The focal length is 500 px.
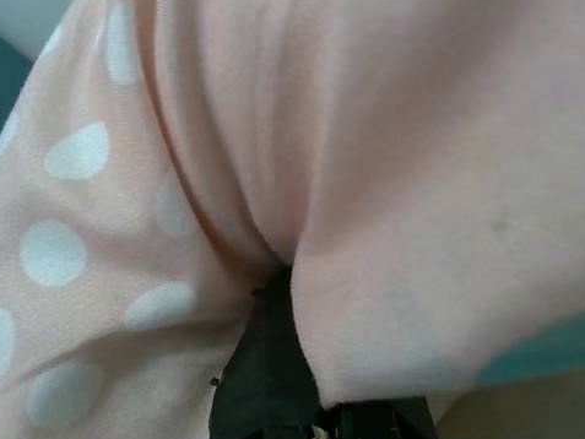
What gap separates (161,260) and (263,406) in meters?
0.032

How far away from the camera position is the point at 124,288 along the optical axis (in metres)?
0.084

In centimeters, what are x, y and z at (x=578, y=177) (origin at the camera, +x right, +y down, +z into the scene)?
(3.7, -0.5, 6.7)

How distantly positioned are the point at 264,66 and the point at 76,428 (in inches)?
2.75

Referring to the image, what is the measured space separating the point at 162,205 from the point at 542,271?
58 mm

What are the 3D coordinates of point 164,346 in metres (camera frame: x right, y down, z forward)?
(-0.023, 0.023, 0.089)

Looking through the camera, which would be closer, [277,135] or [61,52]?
[277,135]

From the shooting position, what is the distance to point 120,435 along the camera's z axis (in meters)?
0.087

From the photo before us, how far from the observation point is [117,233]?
0.083 metres

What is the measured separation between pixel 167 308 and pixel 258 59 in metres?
0.044

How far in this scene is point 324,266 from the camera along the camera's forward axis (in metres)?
0.073

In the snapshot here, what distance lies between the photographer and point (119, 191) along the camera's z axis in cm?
8.4

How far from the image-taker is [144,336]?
86 millimetres

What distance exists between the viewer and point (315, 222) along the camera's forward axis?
0.073 meters

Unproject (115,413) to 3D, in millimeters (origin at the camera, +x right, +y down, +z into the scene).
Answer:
(-32, 35, 87)

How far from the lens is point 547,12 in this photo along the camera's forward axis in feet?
0.222

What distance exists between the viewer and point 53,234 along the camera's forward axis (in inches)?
3.45

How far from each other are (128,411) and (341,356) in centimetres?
4.3
